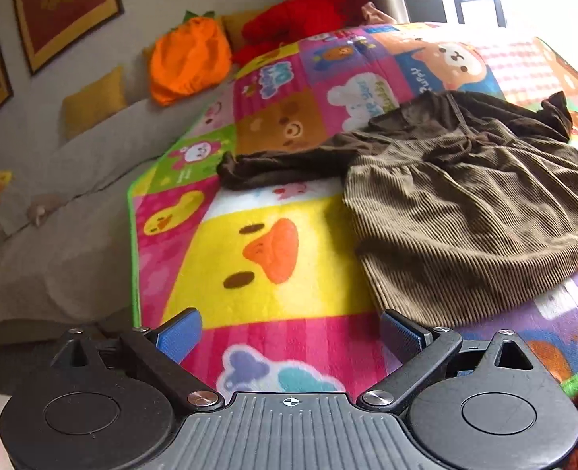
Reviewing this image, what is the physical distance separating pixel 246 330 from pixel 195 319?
109 millimetres

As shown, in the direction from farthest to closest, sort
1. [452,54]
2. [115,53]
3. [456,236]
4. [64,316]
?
[115,53] > [64,316] > [452,54] > [456,236]

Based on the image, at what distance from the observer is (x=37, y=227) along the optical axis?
3.456 ft

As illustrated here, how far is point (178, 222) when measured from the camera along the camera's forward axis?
47.6 centimetres

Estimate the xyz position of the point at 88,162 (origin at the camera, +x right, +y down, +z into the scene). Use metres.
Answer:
(-0.988, -0.364, 1.206)

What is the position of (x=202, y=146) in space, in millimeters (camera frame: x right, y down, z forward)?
(-207, -215, 682)

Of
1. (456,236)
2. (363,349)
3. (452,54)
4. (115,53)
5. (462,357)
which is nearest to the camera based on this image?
(462,357)

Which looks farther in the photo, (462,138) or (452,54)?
(452,54)

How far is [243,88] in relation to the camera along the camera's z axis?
72.8 centimetres

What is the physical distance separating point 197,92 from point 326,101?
0.71 metres

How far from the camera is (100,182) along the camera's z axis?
1.24 m

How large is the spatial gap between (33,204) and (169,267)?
136.8 centimetres

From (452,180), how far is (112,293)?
0.93m

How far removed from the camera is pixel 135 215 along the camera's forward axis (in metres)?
0.55

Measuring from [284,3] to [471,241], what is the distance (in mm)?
1127

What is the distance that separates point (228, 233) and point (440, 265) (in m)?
0.24

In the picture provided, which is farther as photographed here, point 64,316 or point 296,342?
point 64,316

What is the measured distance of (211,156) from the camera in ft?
2.11

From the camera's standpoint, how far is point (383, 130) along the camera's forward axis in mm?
510

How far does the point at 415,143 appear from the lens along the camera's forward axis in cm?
43.7

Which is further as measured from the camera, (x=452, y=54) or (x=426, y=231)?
(x=452, y=54)

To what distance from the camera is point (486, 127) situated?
409 millimetres

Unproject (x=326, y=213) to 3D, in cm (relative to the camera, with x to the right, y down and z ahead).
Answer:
(4.4, -2.6, 35.2)
